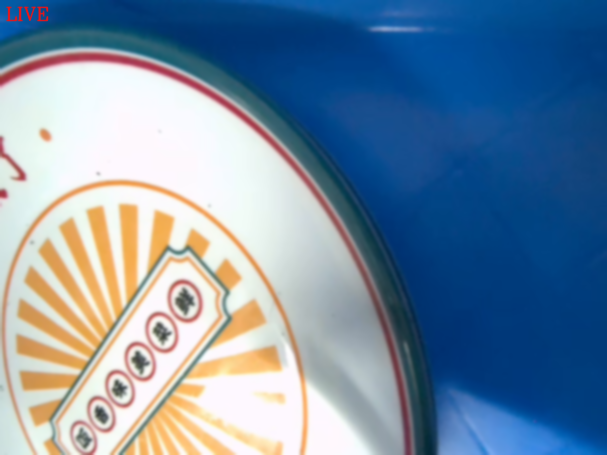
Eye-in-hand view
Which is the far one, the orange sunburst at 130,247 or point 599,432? orange sunburst at 130,247
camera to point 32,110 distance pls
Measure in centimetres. 12.6
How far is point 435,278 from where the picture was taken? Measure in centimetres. 11.2
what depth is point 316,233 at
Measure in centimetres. 9.5
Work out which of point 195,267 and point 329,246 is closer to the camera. point 329,246
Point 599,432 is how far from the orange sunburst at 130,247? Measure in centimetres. 13.8
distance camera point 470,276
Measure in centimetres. 10.9
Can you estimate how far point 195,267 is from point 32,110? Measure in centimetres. 6.5
